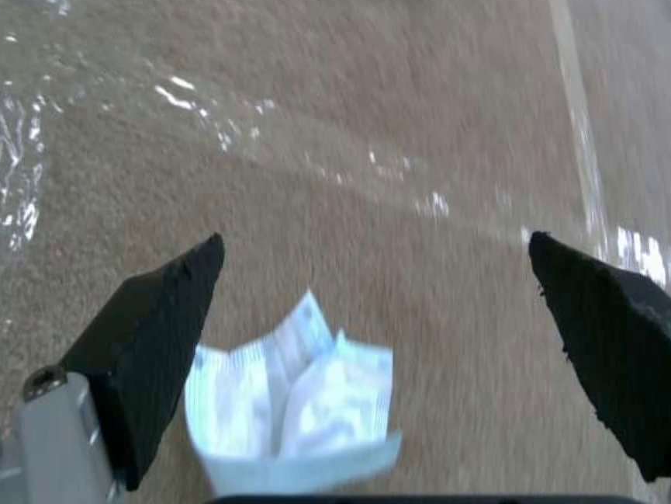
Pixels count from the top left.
Quick one: point x=243, y=351 or point x=572, y=446, which is farther out from the camera?
Point x=572, y=446

What is the depth value of point x=77, y=113 in cm?
Approximately 23.1 cm

Point x=49, y=92 further away than point x=615, y=152? Yes or no?
No

Please report the distance between the lens and point x=280, y=265. (in cm)
Approximately 25.9 cm

Distance of point x=178, y=463 from the lens in cm?
Approximately 21.0 cm

